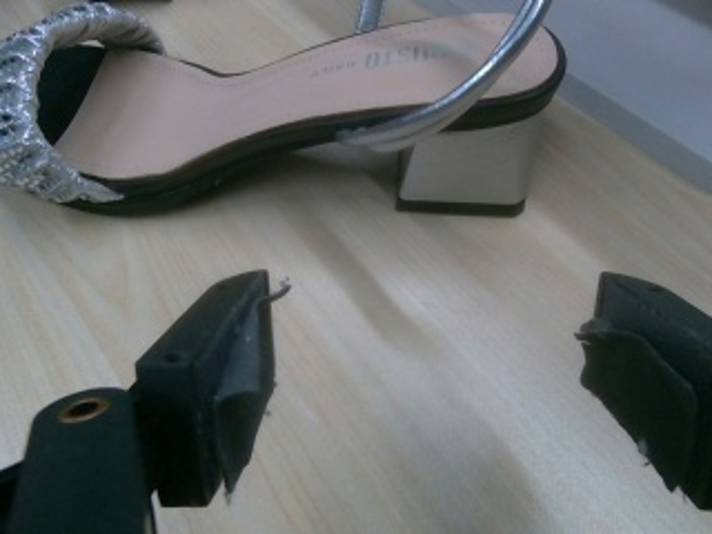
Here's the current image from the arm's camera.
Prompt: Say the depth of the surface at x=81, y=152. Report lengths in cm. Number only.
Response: 19.7

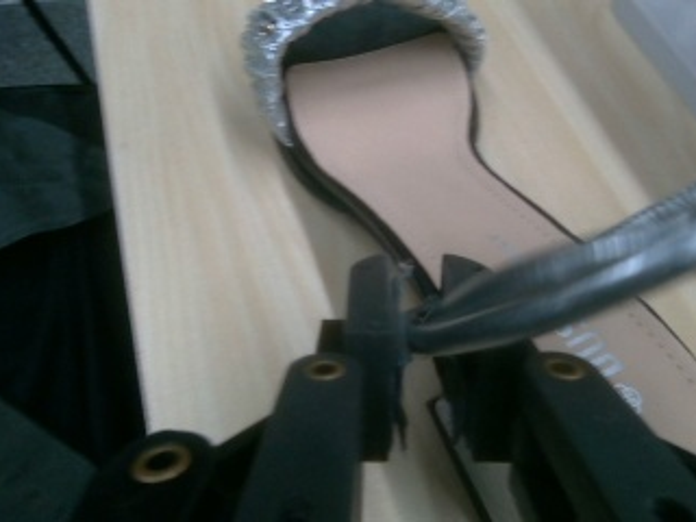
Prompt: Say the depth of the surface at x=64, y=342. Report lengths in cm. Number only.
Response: 22.9

